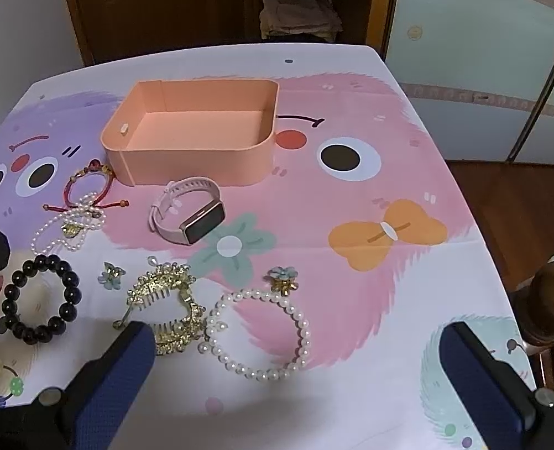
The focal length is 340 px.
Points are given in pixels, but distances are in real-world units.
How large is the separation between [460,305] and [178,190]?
0.271m

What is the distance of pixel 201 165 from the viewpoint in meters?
0.300

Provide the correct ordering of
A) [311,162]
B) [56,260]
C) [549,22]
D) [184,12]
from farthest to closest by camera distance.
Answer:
1. [184,12]
2. [549,22]
3. [311,162]
4. [56,260]

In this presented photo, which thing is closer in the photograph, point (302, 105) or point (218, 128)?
point (218, 128)

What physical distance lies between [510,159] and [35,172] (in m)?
1.695

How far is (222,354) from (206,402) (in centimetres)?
3.7

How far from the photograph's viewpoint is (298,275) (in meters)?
0.264

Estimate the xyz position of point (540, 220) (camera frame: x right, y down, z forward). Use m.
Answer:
(1.129, -0.021, 1.134)

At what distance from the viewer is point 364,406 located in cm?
20.0

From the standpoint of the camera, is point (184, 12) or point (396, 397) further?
point (184, 12)

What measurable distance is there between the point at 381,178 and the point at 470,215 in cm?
10.0

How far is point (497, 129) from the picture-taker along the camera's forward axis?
3.779 feet

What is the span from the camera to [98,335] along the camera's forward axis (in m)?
0.231

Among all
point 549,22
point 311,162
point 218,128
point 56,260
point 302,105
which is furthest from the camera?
point 549,22

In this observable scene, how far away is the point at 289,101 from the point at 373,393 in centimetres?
34.5

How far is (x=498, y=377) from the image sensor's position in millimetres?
66

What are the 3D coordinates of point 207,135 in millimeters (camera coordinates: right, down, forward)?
(-79, -100, 367)

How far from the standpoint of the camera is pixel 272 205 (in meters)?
0.307

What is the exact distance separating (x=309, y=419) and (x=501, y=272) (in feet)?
3.668

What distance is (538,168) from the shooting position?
1.324 m

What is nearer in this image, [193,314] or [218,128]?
[193,314]

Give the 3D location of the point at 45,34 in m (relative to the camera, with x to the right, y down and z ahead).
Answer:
(-1.017, -0.814, 1.032)

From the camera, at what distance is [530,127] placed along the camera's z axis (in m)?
1.122
